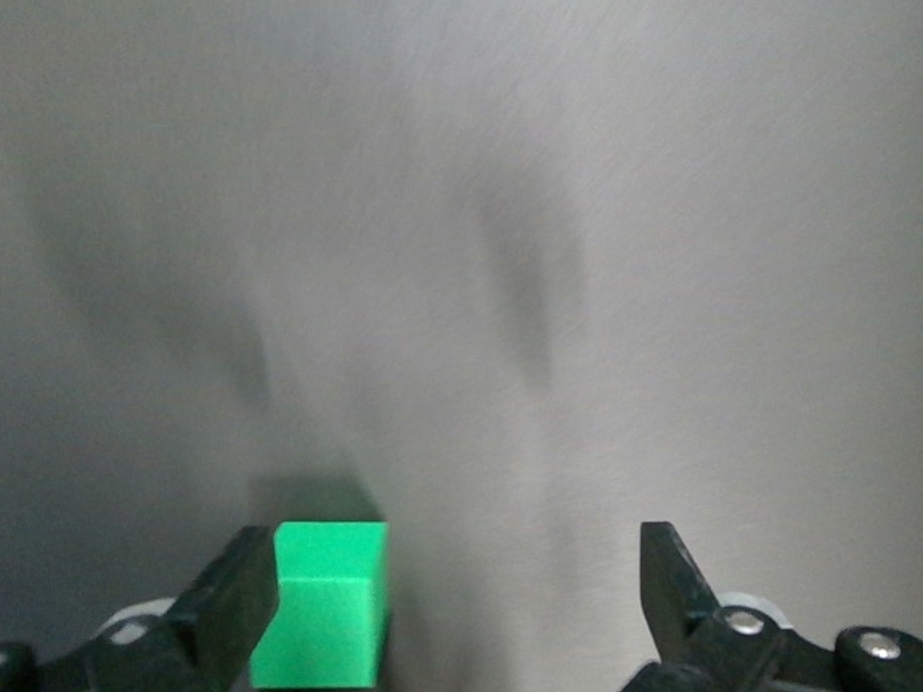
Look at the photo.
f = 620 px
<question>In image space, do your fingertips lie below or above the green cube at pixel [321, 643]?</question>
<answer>above</answer>
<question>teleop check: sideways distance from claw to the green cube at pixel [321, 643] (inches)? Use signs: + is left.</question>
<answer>+1.6</answer>
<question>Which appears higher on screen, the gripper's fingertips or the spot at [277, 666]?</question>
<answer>the gripper's fingertips</answer>
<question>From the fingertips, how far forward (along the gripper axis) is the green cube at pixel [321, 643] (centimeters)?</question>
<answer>1.4</answer>
